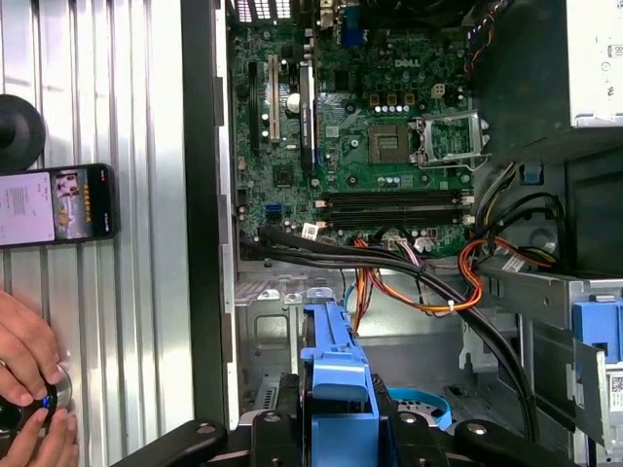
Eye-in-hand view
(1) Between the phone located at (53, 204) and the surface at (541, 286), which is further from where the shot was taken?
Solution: The phone located at (53, 204)
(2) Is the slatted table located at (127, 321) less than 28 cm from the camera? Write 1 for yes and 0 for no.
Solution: 0
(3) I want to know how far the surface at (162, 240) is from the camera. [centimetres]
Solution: 41 cm
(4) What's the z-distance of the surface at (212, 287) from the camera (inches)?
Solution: 10 in
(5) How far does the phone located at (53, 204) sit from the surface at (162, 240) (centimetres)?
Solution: 12 cm
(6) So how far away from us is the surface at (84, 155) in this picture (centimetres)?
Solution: 41 cm
